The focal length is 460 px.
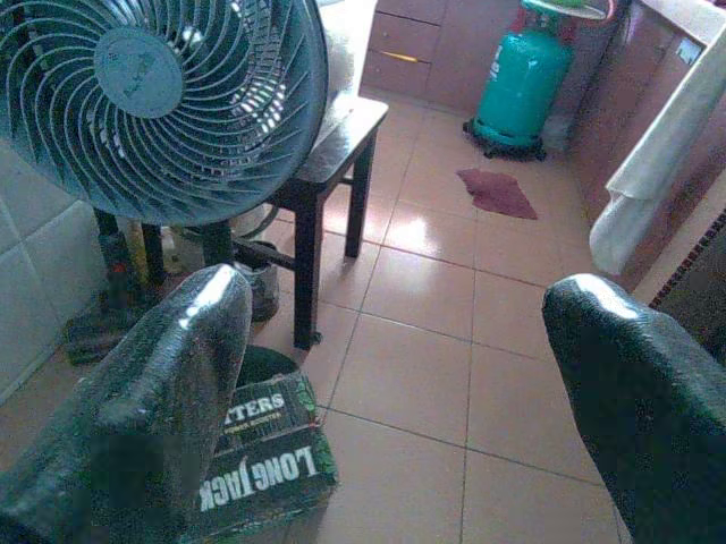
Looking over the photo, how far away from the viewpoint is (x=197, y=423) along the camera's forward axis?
0.07 m

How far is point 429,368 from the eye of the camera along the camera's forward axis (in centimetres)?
92.9

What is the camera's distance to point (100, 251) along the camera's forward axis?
0.88m

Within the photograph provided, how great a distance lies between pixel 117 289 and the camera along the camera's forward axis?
0.87 meters

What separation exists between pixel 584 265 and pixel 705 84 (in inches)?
19.68

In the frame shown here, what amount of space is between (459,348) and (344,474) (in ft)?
1.18

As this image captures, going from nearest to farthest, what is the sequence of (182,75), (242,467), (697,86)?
(182,75), (242,467), (697,86)

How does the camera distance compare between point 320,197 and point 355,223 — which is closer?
point 320,197

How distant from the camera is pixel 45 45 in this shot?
0.31m

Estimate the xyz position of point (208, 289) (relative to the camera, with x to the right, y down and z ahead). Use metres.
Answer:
(-0.028, 0.004, 0.081)

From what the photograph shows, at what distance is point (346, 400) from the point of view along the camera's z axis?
0.86 metres

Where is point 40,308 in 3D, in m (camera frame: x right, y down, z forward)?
(-0.552, 0.071, 0.780)

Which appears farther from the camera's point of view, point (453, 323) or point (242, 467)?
point (453, 323)

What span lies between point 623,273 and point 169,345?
123.3 centimetres

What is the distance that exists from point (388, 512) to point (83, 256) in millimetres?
699

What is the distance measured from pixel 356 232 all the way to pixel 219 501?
677 mm

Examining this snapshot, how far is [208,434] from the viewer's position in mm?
78

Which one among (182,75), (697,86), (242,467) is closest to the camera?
(182,75)

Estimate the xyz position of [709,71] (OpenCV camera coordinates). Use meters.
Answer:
(0.644, -0.365, 0.860)

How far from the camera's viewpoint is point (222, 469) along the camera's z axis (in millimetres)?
613

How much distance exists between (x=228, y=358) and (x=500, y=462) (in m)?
0.84

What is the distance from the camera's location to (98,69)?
0.30 m

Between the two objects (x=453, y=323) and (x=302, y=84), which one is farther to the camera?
(x=453, y=323)
